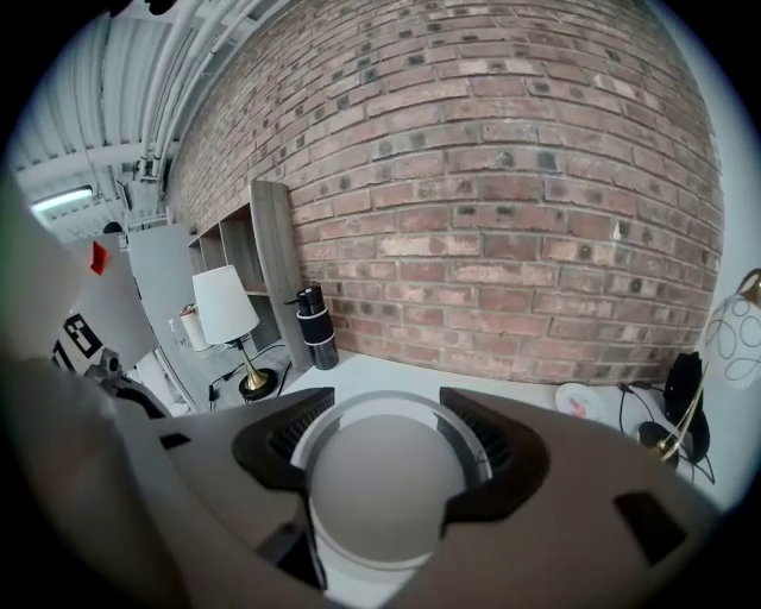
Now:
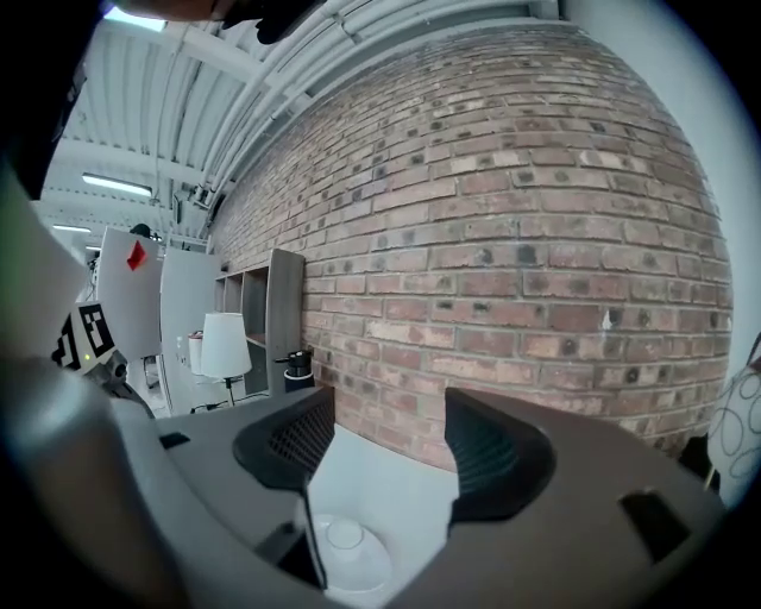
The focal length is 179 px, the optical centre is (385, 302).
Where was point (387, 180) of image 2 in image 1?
[380, 82]
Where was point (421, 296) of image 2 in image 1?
[440, 203]
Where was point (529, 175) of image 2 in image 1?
[545, 86]
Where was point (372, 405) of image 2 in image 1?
[395, 326]
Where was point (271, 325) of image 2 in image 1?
[268, 267]
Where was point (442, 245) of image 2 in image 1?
[459, 147]
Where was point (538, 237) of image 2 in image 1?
[556, 145]
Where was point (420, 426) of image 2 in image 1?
[447, 337]
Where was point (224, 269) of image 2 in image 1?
[193, 233]
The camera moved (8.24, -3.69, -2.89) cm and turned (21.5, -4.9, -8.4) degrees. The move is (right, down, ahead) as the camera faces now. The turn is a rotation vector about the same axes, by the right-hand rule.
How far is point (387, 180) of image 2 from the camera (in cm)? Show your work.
Same point in image 1: (380, 82)
Lens distortion: too large to triangulate
Depth by eye ≈ 46.6 cm
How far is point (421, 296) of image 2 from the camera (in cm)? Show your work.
Same point in image 1: (440, 203)
Lens distortion: too large to triangulate
Depth by eye ≈ 40.9 cm
